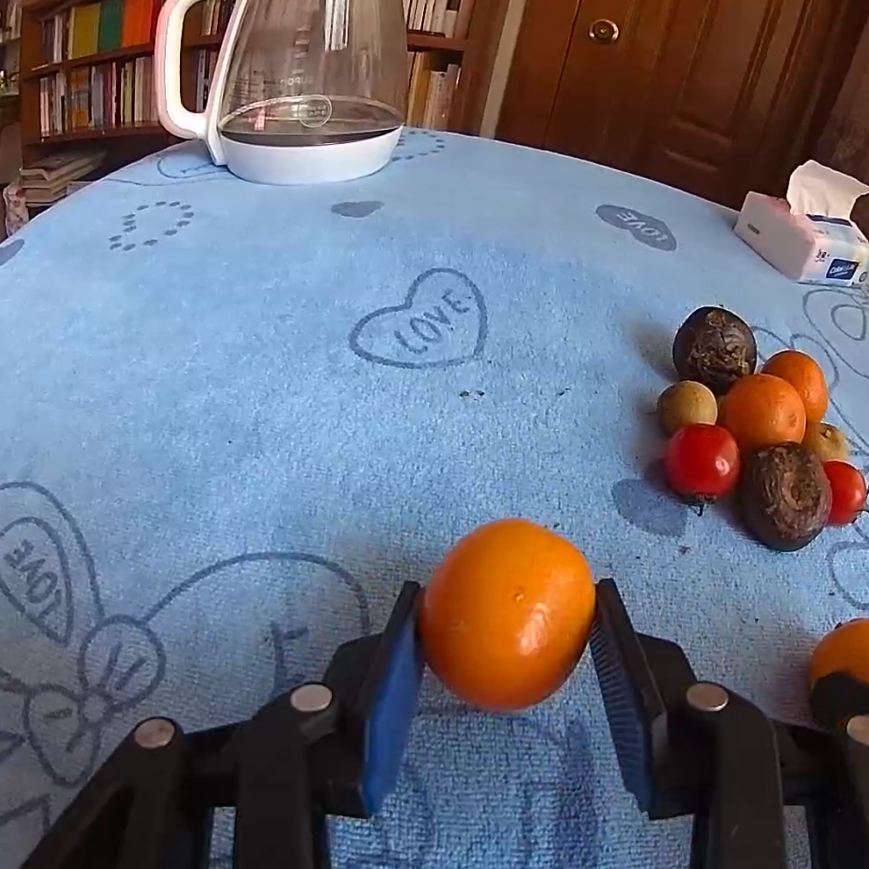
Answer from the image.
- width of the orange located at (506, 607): 3.3 centimetres.
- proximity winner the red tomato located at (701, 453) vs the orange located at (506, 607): The orange.
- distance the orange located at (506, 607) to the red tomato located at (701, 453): 11.7 centimetres.
